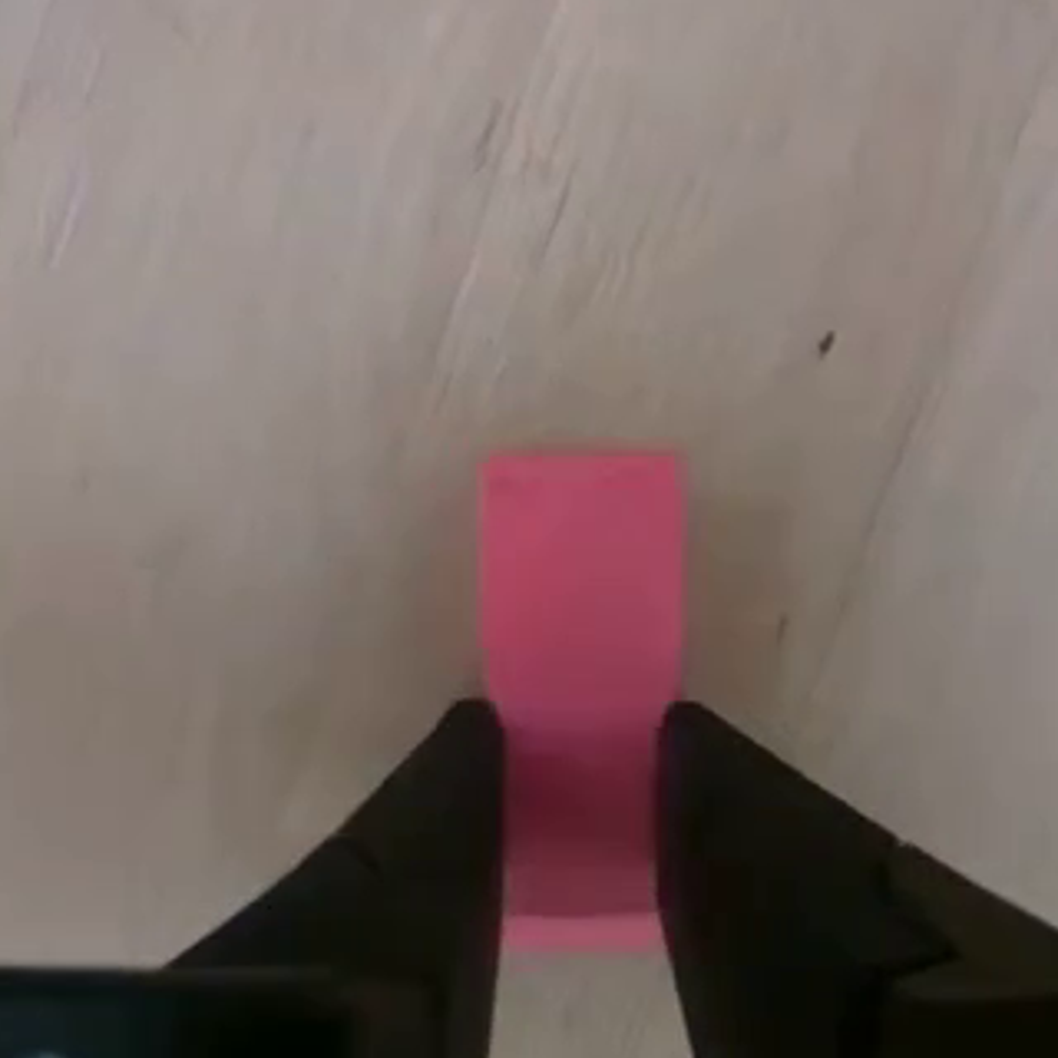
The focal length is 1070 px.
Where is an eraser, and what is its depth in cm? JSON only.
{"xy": [576, 662], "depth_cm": 9.3}
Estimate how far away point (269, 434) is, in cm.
9.9
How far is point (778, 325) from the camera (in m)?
0.098
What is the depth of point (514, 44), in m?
0.096
